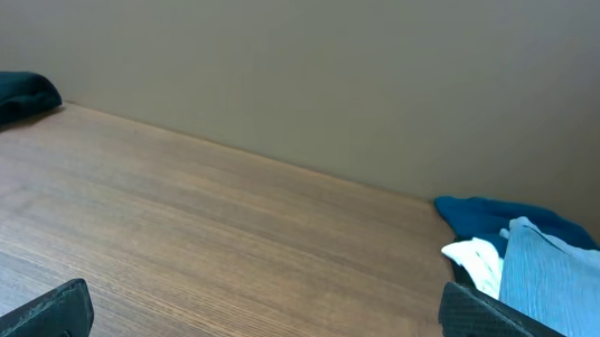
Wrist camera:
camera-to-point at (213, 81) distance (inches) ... 24
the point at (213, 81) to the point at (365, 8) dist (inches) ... 11
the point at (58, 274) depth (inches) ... 13
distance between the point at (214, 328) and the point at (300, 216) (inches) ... 9
